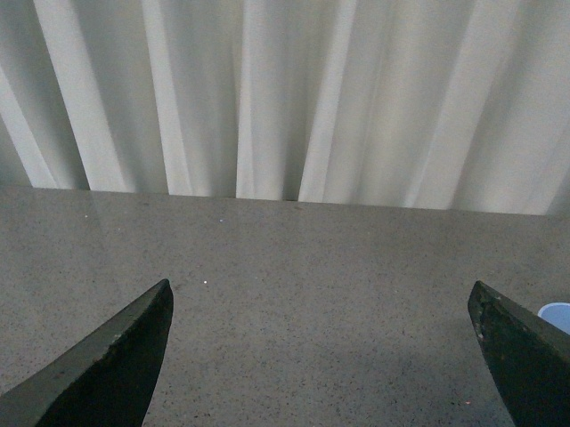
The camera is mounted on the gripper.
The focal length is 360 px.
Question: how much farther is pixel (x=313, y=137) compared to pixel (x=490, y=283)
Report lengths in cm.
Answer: about 10.0 cm

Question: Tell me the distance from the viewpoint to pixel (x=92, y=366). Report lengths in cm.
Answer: about 6.6 cm

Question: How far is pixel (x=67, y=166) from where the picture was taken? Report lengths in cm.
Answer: about 69.6 cm

